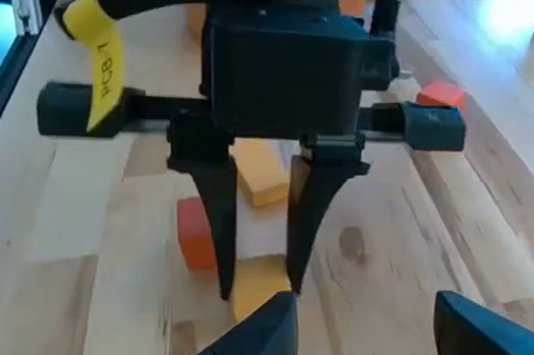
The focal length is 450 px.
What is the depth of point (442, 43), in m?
0.48
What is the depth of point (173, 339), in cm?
23.5
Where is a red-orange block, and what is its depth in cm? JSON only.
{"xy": [194, 230], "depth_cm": 24.7}
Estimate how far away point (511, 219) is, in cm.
30.6
